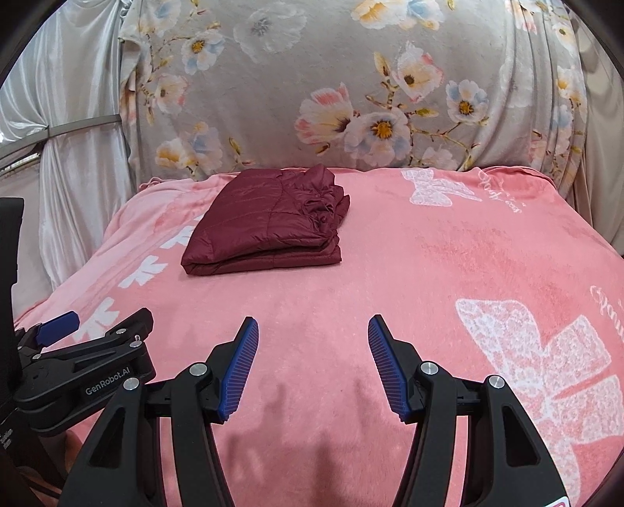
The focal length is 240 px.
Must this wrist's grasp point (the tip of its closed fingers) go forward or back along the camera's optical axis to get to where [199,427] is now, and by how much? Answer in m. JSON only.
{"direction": "back", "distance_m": 0.080}

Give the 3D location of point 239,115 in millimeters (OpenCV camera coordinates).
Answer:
(-233, -463, 637)

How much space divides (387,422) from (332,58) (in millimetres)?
765

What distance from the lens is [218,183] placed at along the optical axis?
783 mm

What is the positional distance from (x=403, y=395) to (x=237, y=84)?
0.809 meters

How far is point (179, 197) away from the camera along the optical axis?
0.665 m

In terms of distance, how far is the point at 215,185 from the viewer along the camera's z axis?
775mm

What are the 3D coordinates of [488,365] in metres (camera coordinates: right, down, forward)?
(0.161, 0.094, 0.164)

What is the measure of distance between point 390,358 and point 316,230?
0.259m

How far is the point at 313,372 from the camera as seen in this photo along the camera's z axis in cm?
19.7

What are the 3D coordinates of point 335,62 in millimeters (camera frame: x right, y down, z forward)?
(61, -554, 500)

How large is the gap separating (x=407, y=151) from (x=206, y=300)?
73.2 centimetres

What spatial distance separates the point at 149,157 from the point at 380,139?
0.852m

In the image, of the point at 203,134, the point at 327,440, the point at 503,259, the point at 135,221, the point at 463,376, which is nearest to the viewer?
the point at 327,440

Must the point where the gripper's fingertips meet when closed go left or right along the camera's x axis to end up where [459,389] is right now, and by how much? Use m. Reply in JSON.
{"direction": "right", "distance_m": 0.052}

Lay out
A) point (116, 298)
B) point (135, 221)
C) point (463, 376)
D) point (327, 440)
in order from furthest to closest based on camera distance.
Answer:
1. point (135, 221)
2. point (116, 298)
3. point (463, 376)
4. point (327, 440)

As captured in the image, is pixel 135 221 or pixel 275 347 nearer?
pixel 275 347

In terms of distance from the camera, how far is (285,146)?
0.700 metres

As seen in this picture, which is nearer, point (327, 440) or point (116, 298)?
point (327, 440)

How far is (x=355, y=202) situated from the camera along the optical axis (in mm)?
540

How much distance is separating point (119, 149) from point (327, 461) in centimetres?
102.4

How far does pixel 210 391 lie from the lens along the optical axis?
0.220ft

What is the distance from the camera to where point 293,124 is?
643mm

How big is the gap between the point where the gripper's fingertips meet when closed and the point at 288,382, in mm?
94

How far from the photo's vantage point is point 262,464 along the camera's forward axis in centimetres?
12.5

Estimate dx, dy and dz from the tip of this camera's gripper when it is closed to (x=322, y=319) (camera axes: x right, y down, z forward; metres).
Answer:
(0.009, 0.025, 0.123)

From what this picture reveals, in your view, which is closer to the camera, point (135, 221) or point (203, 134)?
point (135, 221)
